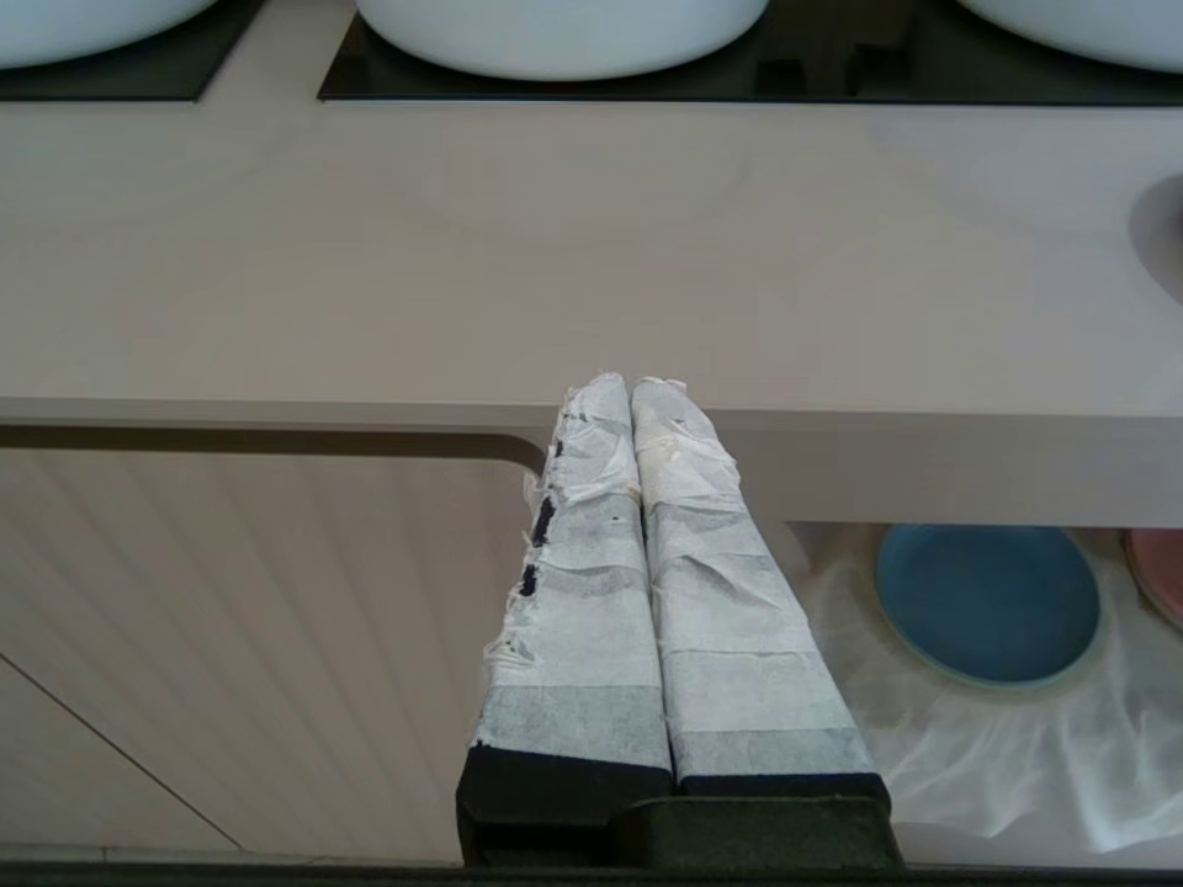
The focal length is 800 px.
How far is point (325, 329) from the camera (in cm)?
37.2
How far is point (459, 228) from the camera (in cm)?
42.1
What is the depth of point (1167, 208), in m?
0.43
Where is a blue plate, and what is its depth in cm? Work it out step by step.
Location: (985, 587)
Opposite edges: (882, 604), (1100, 609)
Apparent span = √((1100 − 882)² + (609 − 604)²) = 218 px
Actual span ≈ 18.1 cm
Depth = focal length × actual span ÷ apparent span = 800 × 18.1 ÷ 218 = 66.4 cm
